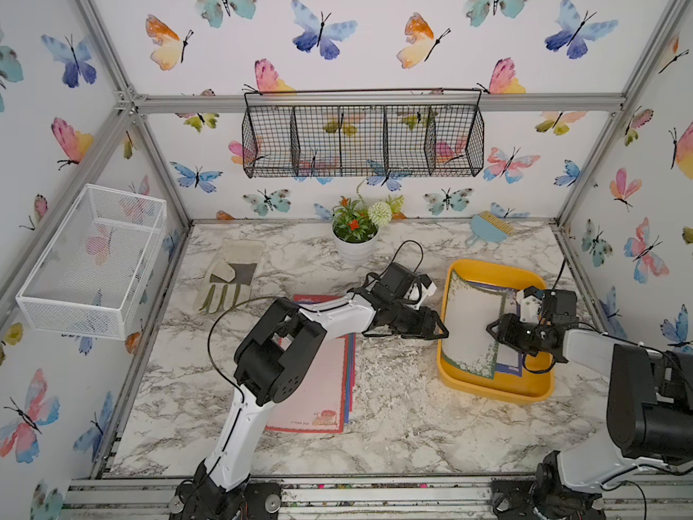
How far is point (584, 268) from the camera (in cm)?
117.5
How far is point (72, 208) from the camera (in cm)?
70.5
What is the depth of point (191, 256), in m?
1.157
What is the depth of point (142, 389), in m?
0.899
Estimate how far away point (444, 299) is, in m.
0.975
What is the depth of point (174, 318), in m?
1.016
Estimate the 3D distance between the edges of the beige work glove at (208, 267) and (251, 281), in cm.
13.4
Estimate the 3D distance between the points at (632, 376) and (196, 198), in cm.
114.0
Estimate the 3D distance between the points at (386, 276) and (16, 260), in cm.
62.8
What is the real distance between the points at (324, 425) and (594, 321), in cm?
74.3
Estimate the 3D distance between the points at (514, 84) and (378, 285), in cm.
58.9
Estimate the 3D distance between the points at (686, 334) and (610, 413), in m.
0.460
